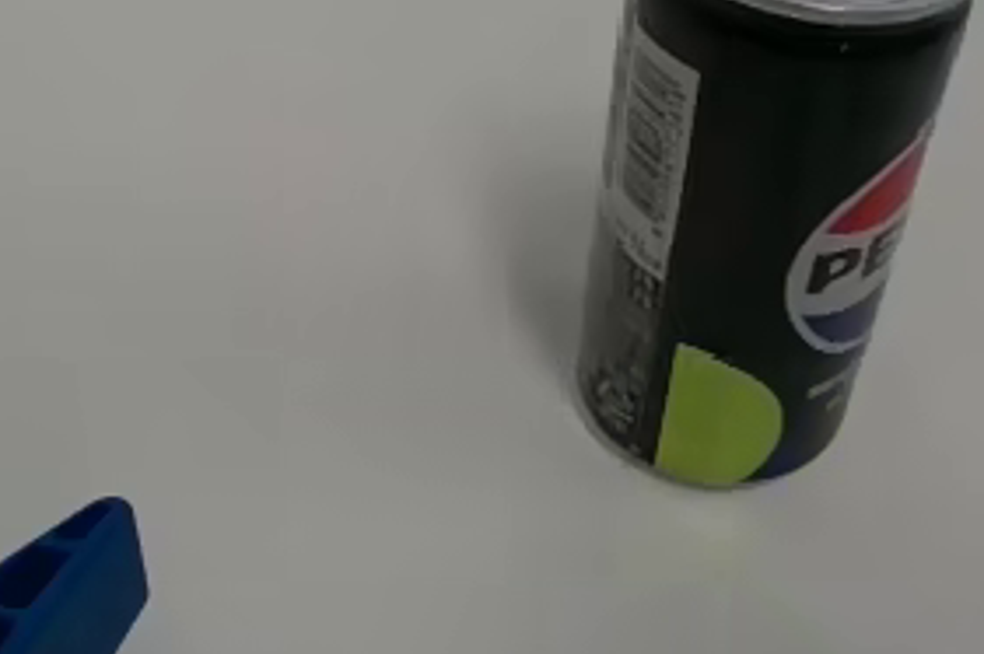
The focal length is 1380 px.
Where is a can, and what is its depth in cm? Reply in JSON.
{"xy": [782, 57], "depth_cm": 19.3}
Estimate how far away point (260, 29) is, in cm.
35.1
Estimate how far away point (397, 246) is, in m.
0.292
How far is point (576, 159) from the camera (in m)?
0.324
